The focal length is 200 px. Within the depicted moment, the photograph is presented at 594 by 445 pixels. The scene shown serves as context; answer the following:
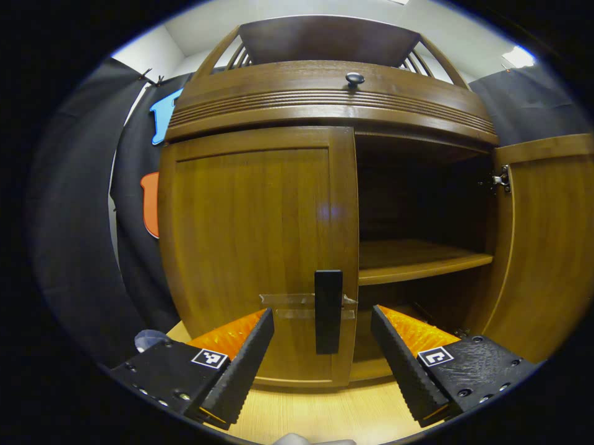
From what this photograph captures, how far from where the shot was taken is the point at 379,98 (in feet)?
0.512

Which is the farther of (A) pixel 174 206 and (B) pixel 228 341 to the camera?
(A) pixel 174 206

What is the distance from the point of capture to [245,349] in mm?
85

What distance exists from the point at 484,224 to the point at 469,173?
11.6 cm

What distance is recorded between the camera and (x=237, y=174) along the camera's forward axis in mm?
181

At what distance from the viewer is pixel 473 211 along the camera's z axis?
25.9cm

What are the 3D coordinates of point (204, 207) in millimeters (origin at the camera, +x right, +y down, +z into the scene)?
(-95, -17, 186)

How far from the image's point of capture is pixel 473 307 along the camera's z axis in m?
0.227

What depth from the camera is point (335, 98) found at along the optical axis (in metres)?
0.158

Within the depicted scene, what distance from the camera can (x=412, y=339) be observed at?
0.079 metres

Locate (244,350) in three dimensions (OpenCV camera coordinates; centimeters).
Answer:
(-3.2, 7.7, 8.3)

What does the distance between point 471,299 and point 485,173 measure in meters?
0.274

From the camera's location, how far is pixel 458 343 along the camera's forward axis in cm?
5.5

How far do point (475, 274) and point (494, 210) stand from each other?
5.64 inches

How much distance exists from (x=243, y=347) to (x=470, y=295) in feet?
1.329

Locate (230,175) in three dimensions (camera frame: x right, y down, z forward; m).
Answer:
(-0.066, -0.051, 0.182)

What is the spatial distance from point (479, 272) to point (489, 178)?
0.195 m

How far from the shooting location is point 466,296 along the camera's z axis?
0.259m

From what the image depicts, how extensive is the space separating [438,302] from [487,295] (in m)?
0.185
